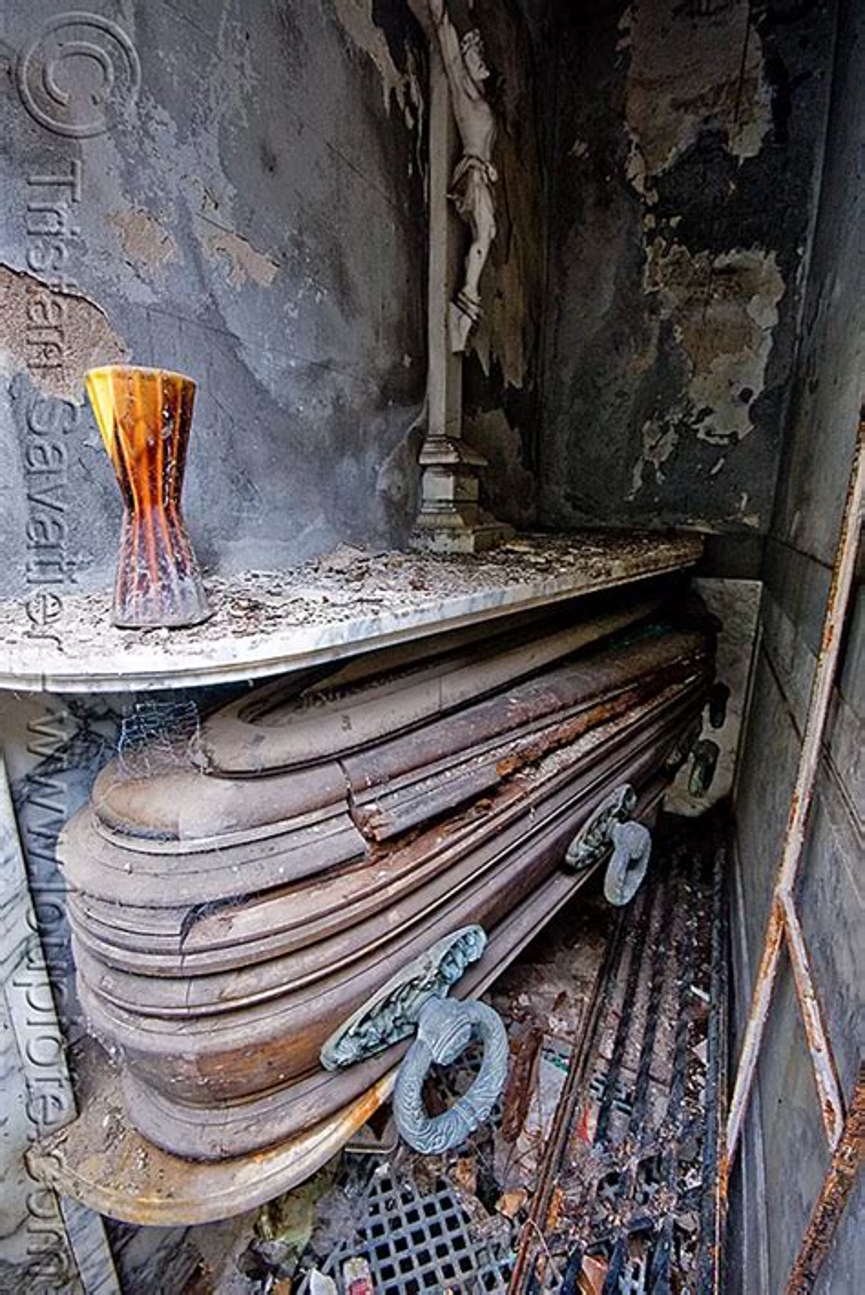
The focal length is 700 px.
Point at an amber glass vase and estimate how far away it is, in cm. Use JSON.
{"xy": [150, 493], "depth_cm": 71.7}
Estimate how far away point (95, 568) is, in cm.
85.4
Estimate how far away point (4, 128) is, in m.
0.723
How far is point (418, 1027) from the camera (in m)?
0.856
